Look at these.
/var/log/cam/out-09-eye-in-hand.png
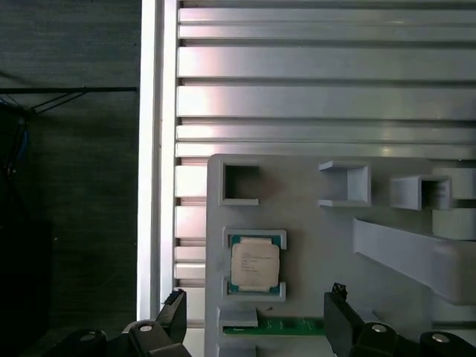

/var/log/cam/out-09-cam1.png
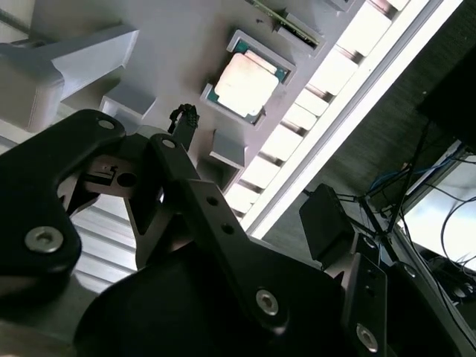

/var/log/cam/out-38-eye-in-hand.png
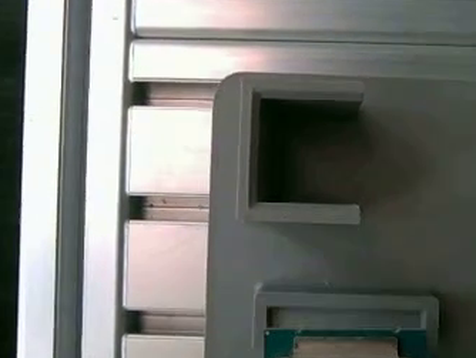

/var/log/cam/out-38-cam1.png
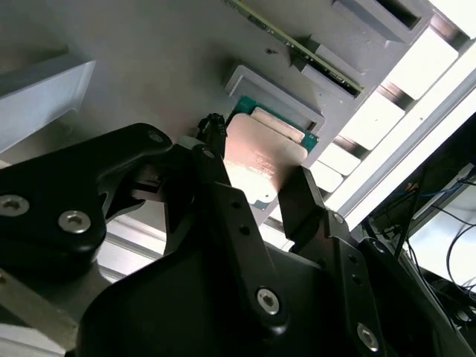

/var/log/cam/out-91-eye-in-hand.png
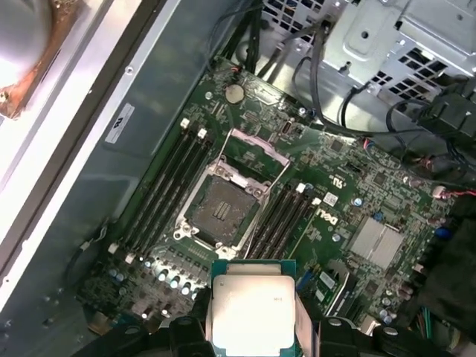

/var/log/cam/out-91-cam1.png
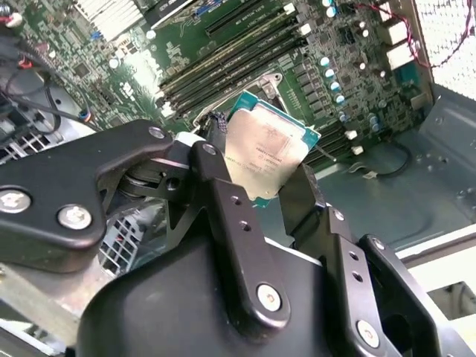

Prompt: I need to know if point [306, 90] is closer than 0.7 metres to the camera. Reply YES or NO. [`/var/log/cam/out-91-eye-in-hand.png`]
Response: YES

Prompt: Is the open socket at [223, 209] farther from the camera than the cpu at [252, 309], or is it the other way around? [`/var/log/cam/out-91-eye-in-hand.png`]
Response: open socket

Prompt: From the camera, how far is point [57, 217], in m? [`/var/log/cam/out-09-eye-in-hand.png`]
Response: 1.125

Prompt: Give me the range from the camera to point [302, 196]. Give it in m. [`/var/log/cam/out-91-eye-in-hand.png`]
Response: 0.310

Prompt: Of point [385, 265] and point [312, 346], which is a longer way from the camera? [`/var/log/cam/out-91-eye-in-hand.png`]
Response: point [385, 265]

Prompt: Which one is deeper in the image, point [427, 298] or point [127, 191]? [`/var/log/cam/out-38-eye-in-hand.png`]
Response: point [127, 191]

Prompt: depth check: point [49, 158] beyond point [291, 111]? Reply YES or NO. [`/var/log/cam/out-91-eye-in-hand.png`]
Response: NO

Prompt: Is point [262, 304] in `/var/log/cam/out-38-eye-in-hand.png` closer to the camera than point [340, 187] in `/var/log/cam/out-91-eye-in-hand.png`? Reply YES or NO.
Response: YES

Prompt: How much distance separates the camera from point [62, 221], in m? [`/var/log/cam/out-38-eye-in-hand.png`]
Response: 0.208

